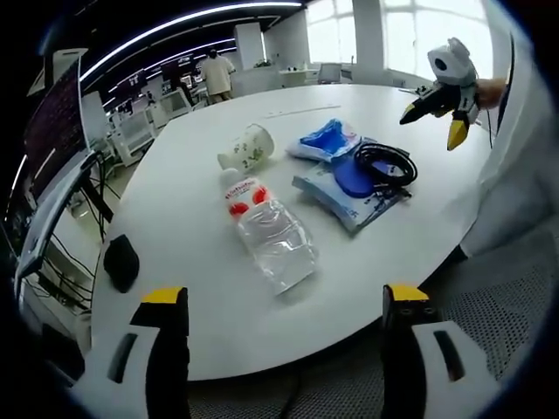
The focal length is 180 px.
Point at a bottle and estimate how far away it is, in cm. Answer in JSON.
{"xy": [276, 239], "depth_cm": 16.1}
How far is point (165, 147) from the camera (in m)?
0.505
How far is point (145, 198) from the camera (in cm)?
30.4
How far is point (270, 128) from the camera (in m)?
0.458
